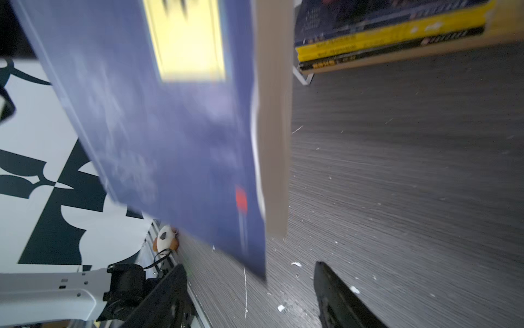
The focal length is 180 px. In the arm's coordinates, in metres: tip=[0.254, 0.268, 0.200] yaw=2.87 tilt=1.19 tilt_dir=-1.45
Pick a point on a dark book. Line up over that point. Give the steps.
Dark book: pixel (332, 60)
Where the gripper would land: (361, 279)
Error right in the picture ≈ 0.057 m, ignoring height (the point only appears left of the landing spot because of the viewpoint)
Error up in the picture ≈ 0.274 m
Picture right, in the arm's axes = (cos(yaw), sin(yaw)) = (cos(2.87), sin(2.87)) = (-0.963, 0.268)
Picture up, in the arm's axes = (-sin(yaw), cos(yaw)) = (-0.268, -0.963)
Move = error right · picture right + error up · picture up = 0.057 · (-0.963, 0.268) + 0.274 · (-0.268, -0.963) = (-0.128, -0.249) m
Target = tip + move = (0.254, 0.268) + (-0.128, -0.249) = (0.126, 0.019) m
Length of the move = √((-0.128)² + (-0.249)²) = 0.280 m
Already lined up (within 0.02 m)? 0.280 ≥ 0.02, so no
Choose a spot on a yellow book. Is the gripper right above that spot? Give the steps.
Yellow book: pixel (470, 17)
Where the gripper would land: (361, 279)
Error right in the picture ≈ 0.167 m
Error up in the picture ≈ 0.186 m
Picture right, in the arm's axes = (cos(yaw), sin(yaw)) = (cos(2.87), sin(2.87)) = (-0.963, 0.268)
Picture up, in the arm's axes = (-sin(yaw), cos(yaw)) = (-0.268, -0.963)
Move = error right · picture right + error up · picture up = 0.167 · (-0.963, 0.268) + 0.186 · (-0.268, -0.963) = (-0.211, -0.134) m
Target = tip + move = (0.254, 0.268) + (-0.211, -0.134) = (0.043, 0.134) m
Length of the move = √((-0.211)² + (-0.134)²) = 0.250 m
Lined up (within 0.02 m)? 0.250 ≥ 0.02, so no
